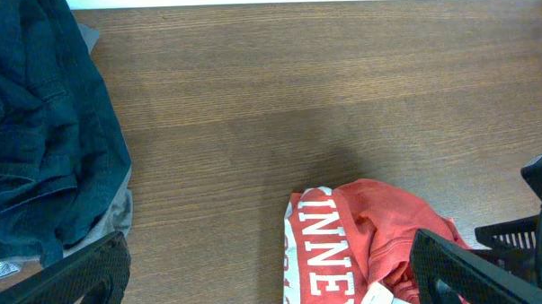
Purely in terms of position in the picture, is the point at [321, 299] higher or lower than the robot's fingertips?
The point at [321, 299] is lower in the picture.
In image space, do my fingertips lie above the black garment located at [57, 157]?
No.
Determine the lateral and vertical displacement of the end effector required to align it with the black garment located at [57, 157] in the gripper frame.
The alignment correction needed for the black garment located at [57, 157] in the gripper's frame is 172 mm left and 40 mm down.
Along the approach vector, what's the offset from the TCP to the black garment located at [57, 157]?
132 mm more.
